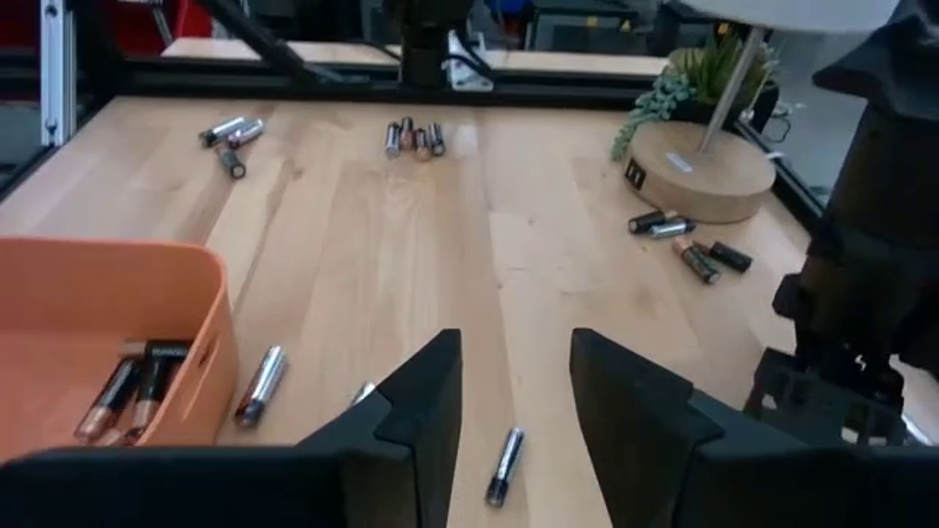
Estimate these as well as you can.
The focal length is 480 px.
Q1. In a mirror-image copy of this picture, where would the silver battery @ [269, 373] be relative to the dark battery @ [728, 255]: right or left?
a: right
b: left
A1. a

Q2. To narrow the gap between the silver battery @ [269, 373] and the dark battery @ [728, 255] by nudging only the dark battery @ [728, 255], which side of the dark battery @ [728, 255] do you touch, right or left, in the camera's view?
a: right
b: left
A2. a

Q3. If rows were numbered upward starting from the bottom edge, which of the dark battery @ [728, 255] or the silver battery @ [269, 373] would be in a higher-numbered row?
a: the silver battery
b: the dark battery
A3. b

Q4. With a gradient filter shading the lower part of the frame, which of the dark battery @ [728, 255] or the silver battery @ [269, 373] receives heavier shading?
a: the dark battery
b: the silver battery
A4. b

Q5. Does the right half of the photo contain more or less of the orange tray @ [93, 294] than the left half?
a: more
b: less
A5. b

